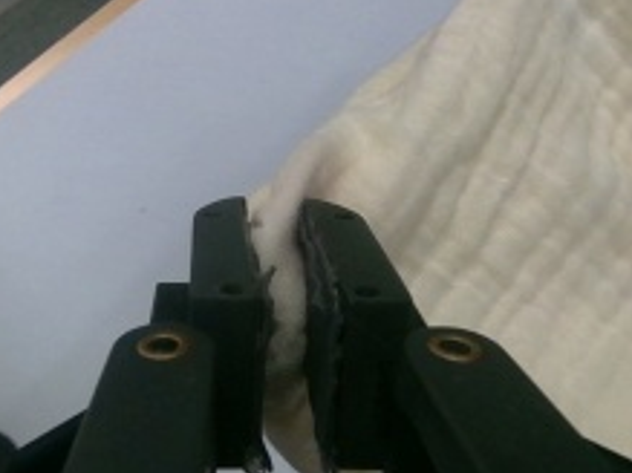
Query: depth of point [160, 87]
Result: 35.4 cm
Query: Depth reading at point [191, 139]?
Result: 33.1 cm
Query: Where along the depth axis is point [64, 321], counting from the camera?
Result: 28.0 cm
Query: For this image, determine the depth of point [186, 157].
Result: 32.6 cm
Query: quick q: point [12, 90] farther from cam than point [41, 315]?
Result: Yes
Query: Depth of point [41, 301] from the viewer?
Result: 28.7 cm
